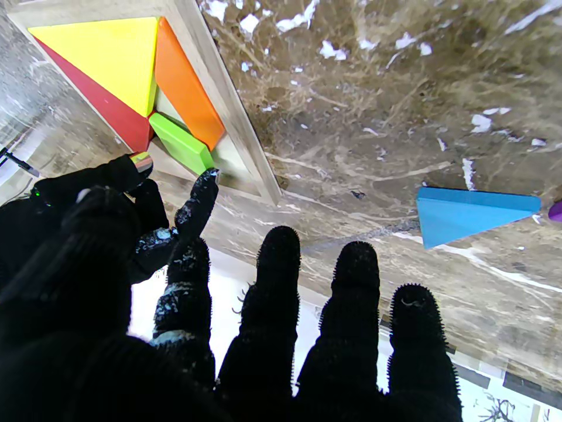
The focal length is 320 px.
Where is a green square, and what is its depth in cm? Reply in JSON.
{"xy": [186, 148], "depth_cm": 22.6}
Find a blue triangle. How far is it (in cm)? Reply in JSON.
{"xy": [459, 213], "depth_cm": 15.3}
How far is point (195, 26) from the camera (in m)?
0.140
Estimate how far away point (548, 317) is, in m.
0.205
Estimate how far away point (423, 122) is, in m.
0.131
